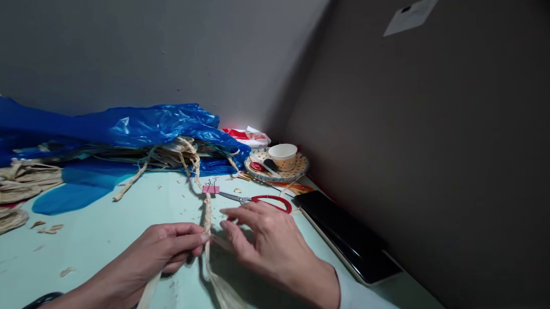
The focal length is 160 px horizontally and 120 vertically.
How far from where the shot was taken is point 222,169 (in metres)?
0.389

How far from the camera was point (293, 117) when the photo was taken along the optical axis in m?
0.576

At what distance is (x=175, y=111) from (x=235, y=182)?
0.286 meters

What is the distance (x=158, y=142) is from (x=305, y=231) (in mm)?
360

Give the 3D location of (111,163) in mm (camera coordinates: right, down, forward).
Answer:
(-376, 27, 302)

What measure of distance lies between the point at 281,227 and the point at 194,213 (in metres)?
0.176

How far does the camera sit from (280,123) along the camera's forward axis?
1.898 ft

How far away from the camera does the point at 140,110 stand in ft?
1.147

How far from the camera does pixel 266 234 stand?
0.494 feet

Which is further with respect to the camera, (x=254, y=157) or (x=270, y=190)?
(x=254, y=157)

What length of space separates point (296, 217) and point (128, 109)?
509 millimetres

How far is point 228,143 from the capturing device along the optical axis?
1.247ft

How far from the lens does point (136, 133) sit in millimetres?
282

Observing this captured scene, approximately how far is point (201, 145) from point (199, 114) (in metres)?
0.115

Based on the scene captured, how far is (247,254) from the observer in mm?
141

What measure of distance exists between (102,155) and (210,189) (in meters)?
0.301

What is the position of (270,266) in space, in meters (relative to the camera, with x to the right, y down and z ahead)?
(-0.004, 0.137, 0.135)

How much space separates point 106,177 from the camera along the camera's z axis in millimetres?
263

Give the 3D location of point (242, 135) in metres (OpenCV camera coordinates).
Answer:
(-0.112, -0.086, 0.522)
